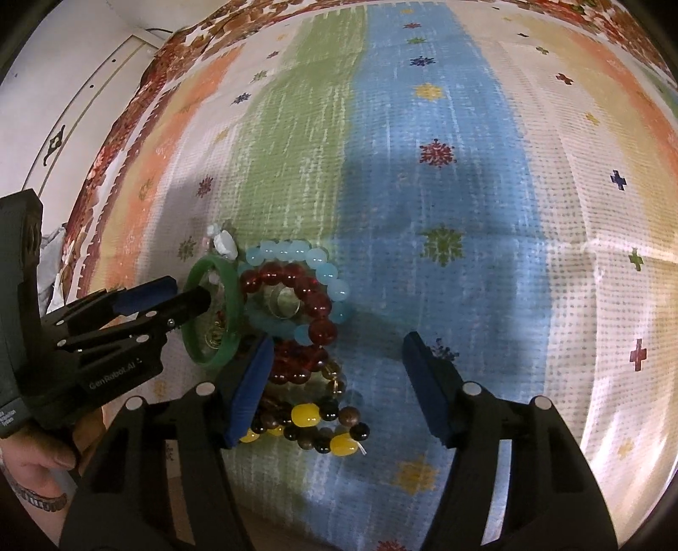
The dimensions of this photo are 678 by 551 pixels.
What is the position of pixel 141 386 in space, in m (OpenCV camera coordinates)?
(-0.176, 0.099, 0.166)

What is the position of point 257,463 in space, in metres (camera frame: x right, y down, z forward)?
(-0.050, 0.116, 0.123)

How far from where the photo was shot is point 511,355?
0.323ft

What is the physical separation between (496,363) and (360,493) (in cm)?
9.6

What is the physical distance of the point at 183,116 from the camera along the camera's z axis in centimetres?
27.7

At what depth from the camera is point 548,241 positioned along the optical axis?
0.338ft

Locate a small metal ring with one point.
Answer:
(281, 303)

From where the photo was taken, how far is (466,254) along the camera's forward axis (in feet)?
0.386

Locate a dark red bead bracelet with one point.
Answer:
(293, 279)

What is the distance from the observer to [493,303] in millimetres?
108

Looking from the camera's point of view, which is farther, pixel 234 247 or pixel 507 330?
pixel 234 247

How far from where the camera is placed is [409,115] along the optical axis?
0.150 metres

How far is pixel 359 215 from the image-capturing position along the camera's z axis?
0.143 m

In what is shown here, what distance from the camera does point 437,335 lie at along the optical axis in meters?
0.114

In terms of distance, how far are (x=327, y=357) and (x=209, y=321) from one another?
0.296ft

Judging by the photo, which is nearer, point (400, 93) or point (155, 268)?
point (400, 93)

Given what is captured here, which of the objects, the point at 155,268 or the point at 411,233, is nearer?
the point at 411,233

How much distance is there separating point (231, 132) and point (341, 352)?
22.2cm

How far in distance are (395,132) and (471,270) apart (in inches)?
3.97

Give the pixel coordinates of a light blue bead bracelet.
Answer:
(305, 254)
